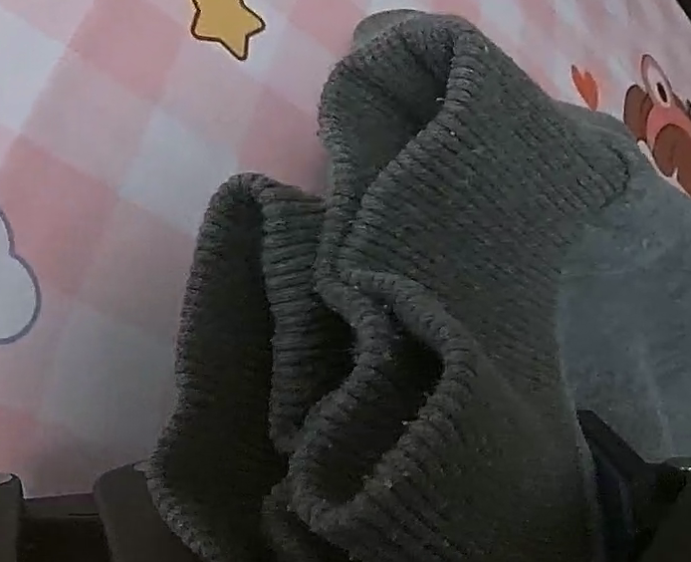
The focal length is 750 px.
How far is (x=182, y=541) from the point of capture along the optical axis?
0.273ft

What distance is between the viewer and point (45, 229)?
0.146 metres

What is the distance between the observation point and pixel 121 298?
0.508 ft

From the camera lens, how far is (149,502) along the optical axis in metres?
0.091

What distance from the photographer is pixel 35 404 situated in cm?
13.6

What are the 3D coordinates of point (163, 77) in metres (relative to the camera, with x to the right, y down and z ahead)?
(-0.045, -0.049, 0.175)

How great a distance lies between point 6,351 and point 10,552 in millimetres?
66

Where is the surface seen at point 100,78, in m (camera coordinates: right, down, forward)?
(-0.058, -0.046, 0.162)

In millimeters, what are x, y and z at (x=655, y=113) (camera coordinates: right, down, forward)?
(181, -98, 402)

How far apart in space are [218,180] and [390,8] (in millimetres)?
106

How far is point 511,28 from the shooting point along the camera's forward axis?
30.3 cm

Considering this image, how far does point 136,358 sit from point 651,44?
402mm

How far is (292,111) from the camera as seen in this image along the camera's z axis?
202mm

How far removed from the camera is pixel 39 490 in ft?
0.431

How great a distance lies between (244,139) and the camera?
18.8 centimetres

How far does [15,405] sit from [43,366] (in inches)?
0.40

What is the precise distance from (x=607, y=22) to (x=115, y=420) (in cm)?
35.5

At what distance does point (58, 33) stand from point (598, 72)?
283 mm
